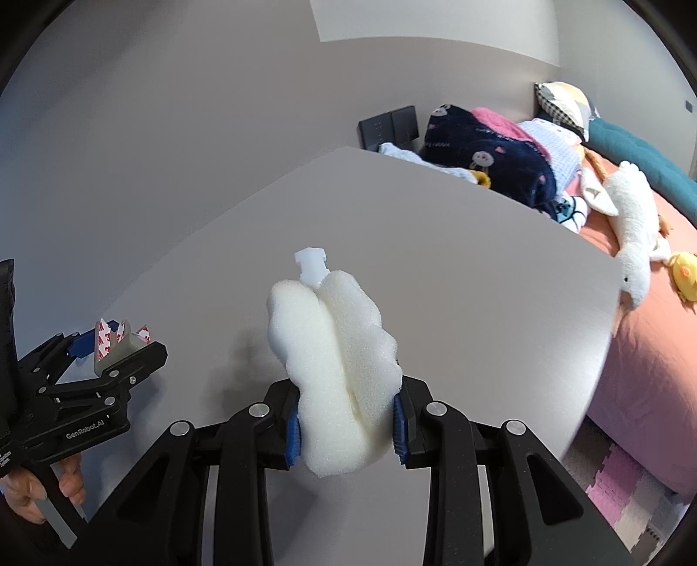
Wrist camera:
How far into the scene is the surface at (x=272, y=123), counting from the camera? In millimeters, please. Answer: 346
Distance between the surface at (x=277, y=505) and the surface at (x=399, y=177) please
In millimeters, please. Answer: 386
Say the depth of the surface at (x=314, y=197). In millimeters, please. Answer: 347
